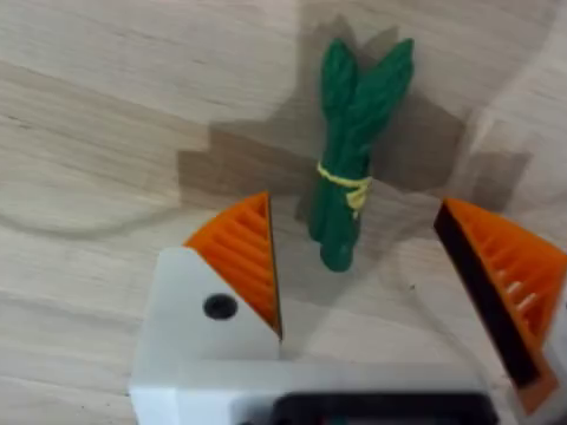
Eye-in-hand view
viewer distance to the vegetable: 17.1 cm
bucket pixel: not visible
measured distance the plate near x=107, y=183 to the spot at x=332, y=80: can't see any plate
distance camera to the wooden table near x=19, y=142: 17.9 cm
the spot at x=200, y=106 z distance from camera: 17.9 cm
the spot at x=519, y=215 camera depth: 22.6 cm
